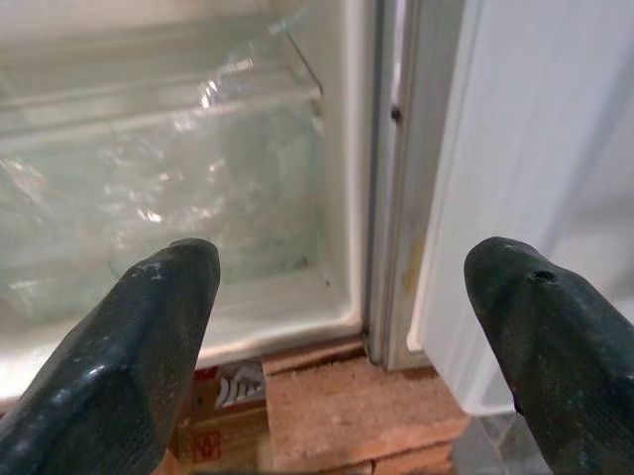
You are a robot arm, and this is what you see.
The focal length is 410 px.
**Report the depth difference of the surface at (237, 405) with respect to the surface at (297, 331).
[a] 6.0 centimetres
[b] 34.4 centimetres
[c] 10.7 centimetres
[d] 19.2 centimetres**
d

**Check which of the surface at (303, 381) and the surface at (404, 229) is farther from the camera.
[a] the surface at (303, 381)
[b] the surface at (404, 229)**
a

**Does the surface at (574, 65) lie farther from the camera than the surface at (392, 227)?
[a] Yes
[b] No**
b

